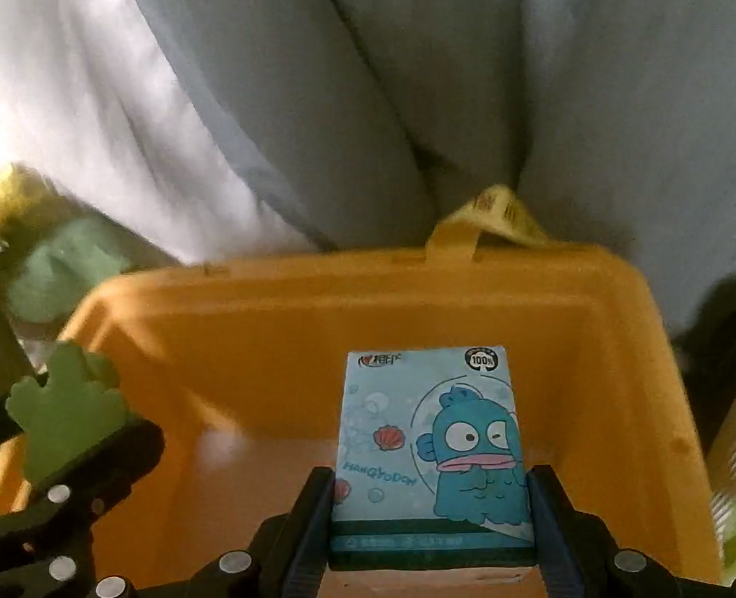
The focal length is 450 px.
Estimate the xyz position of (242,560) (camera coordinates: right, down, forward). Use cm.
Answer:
(-2.5, 4.7, 7.0)

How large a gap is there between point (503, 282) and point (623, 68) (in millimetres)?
99

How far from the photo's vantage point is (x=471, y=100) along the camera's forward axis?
0.183 meters

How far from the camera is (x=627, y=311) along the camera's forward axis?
0.486 ft

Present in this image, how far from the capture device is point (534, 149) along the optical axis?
0.182 m

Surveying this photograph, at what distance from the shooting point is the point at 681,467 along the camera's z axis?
0.321 feet

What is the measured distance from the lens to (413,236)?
0.765ft

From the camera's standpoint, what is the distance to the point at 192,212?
0.897ft

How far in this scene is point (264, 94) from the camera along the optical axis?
182 mm

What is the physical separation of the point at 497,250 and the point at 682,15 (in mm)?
121

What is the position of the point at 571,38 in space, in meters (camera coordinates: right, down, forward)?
(0.066, -0.095, 0.125)

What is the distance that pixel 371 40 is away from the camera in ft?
0.538

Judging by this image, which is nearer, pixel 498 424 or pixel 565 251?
pixel 498 424

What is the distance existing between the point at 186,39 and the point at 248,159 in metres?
0.126

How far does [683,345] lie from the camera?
240mm

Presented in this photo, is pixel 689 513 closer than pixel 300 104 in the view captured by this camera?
Yes

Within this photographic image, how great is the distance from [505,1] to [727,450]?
0.222 m

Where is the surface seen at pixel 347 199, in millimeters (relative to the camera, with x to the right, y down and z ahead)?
(-11, -50, 223)

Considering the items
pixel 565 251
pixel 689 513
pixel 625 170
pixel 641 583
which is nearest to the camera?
pixel 641 583

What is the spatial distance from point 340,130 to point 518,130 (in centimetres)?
8.3

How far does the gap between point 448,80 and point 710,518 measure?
19.1 centimetres

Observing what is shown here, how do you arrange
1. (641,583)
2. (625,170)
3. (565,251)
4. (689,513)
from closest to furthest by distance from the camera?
(641,583)
(689,513)
(625,170)
(565,251)

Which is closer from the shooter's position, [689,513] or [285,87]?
[689,513]
